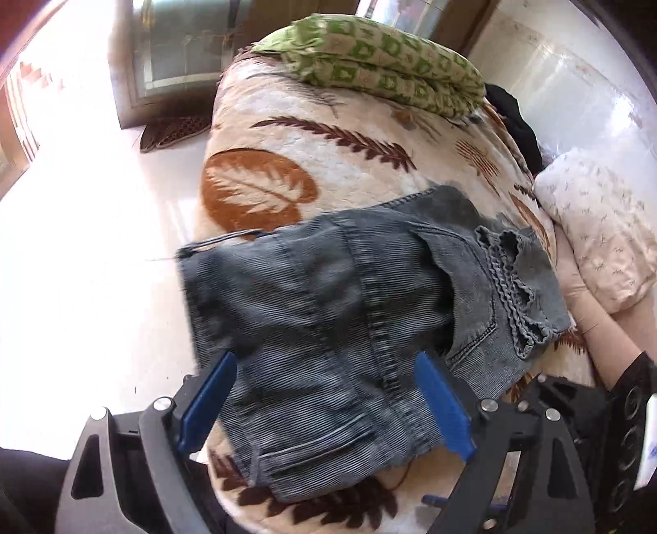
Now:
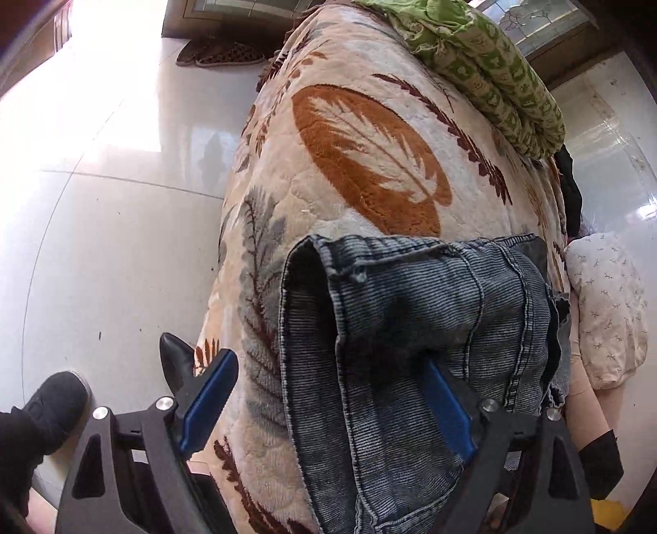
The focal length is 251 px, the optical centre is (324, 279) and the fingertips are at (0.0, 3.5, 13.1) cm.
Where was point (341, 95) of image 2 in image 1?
[226, 157]
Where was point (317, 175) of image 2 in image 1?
[210, 222]
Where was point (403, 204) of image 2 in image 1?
[266, 217]
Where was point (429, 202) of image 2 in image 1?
[292, 206]
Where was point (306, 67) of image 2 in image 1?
[210, 140]
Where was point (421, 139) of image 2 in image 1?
[289, 160]
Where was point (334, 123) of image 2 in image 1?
[220, 182]
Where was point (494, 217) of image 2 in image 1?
[386, 189]
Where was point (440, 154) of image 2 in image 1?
[309, 163]
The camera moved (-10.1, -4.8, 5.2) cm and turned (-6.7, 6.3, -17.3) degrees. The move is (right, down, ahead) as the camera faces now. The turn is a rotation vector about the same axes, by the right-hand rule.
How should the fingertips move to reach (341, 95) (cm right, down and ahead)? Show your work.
Match in image 1: (226, 157)
Lens distortion: too large to triangulate
Depth: about 16.4 cm
Right of the camera: about 1.4 cm
Down from the camera: about -14.9 cm
From the fingertips = (right, down, depth) - fingertips = (1.4, -14.9, 16.4) - (0.0, 3.5, 13.1) = (1.4, -18.4, 3.3) cm
Between the fingers? no
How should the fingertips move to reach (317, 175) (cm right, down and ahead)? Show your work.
Match in image 1: (210, 222)
Lens distortion: too large to triangulate
Depth: about 14.2 cm
Right of the camera: about -0.4 cm
Down from the camera: about -6.2 cm
From the fingertips = (right, down, depth) - fingertips = (-0.4, -6.2, 14.2) - (0.0, 3.5, 13.1) = (-0.4, -9.7, 1.1) cm
Between the fingers? no
